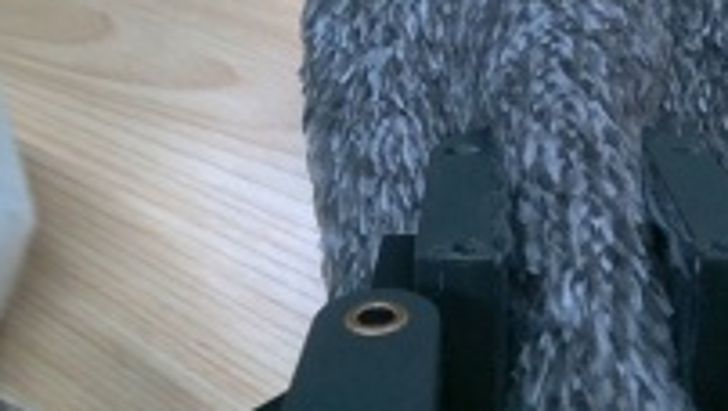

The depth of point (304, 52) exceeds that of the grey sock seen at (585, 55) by 4.5 centimeters.
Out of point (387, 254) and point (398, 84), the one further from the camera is point (398, 84).
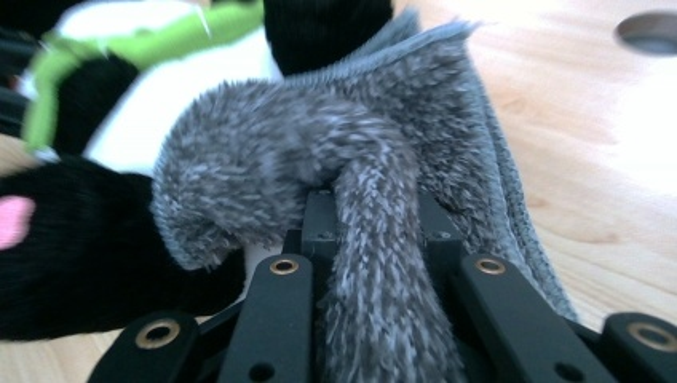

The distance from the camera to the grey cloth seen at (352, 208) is 8.4 centimeters.
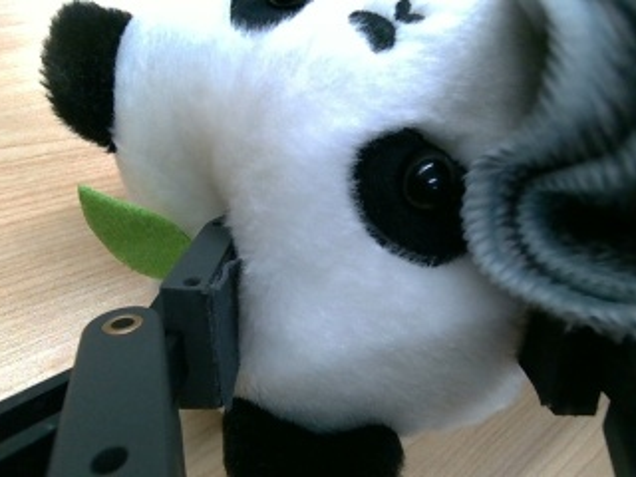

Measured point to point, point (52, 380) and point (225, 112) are 5.9 centimeters apart.
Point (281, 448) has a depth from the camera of 8.5 centimeters.
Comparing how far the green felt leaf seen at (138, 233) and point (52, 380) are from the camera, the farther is the green felt leaf seen at (138, 233).
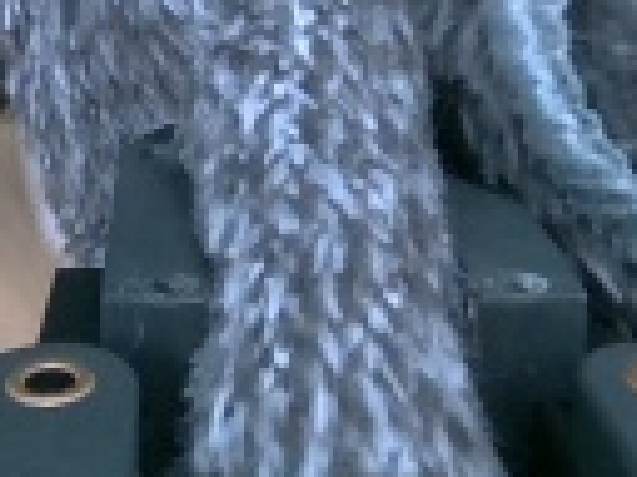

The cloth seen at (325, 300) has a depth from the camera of 7.7 centimeters.
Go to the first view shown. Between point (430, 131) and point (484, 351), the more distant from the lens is point (430, 131).
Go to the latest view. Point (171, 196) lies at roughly 9.3 centimeters from the camera.
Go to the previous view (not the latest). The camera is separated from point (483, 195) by 7.2 centimeters.
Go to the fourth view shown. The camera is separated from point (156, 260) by 8.4 centimeters.
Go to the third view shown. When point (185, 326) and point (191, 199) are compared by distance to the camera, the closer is point (185, 326).
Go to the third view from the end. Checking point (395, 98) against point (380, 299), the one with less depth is point (380, 299).
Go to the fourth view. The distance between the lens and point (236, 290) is 8.0 centimeters.
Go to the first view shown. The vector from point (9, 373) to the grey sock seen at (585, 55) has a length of 15.7 centimeters.
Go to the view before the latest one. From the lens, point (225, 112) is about 9.1 centimeters away.
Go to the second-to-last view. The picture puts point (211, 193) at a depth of 9.3 centimeters.
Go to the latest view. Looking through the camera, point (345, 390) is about 7.3 centimeters away.
